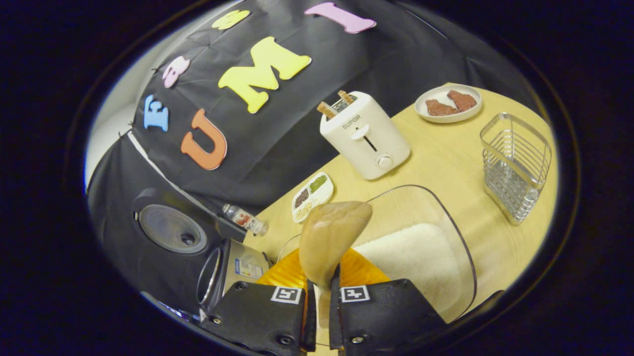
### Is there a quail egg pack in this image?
Nope

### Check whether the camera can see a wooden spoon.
Yep

